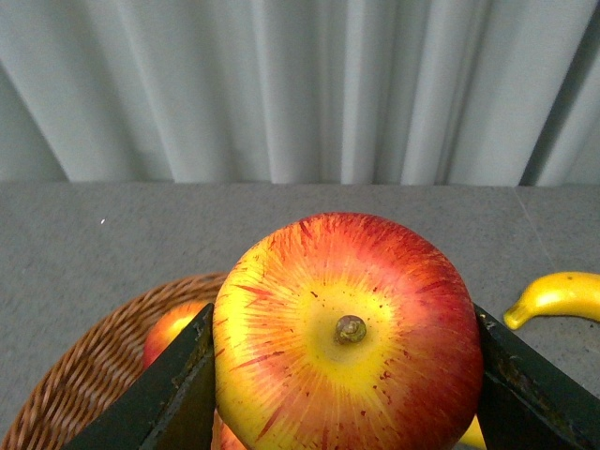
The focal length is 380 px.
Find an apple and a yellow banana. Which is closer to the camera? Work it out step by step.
Apple: at (344, 322), depth ~ 8.0 cm
Yellow banana: at (561, 292), depth ~ 34.0 cm
Depths: 8.0 < 34.0
Answer: apple
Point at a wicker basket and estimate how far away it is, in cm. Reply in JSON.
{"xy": [97, 370], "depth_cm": 28.2}
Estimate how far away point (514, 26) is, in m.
0.392
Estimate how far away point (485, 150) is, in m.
0.493
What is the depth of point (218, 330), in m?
0.084
